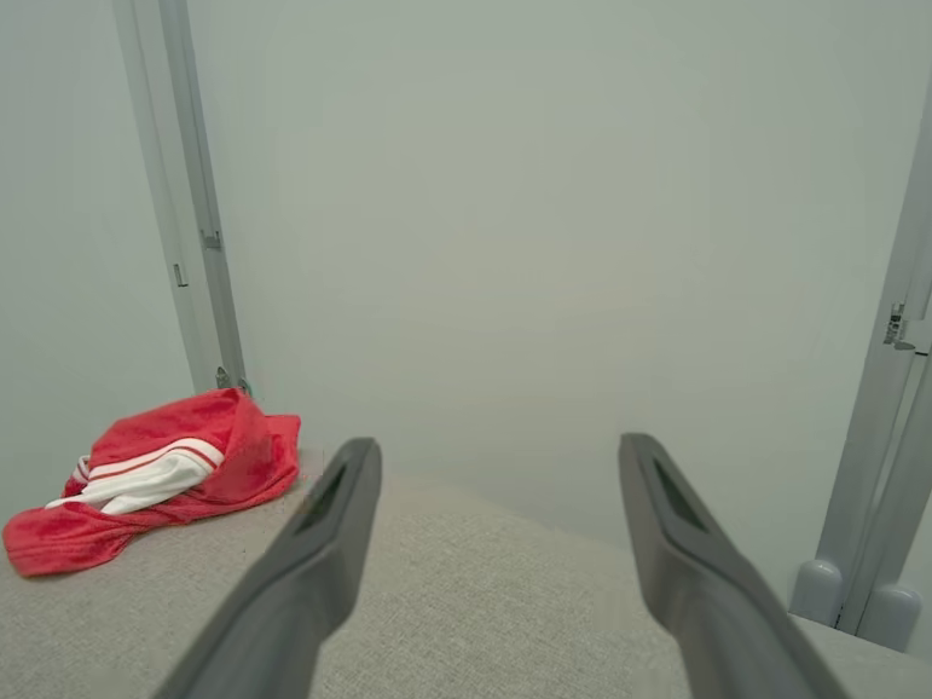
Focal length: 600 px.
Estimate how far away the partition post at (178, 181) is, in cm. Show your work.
Actual size ~ 9.5 cm
Edges: (152, 186), (211, 176)
Apparent size = sqrt((211 - 152)**2 + (186 - 176)**2) = 60 px
Depth = focal length * actual size / apparent size = 600 * 9.5 / 60 = 95.0 cm
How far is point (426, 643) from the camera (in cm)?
31.9
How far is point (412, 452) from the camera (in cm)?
90.6
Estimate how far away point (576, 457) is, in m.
0.733
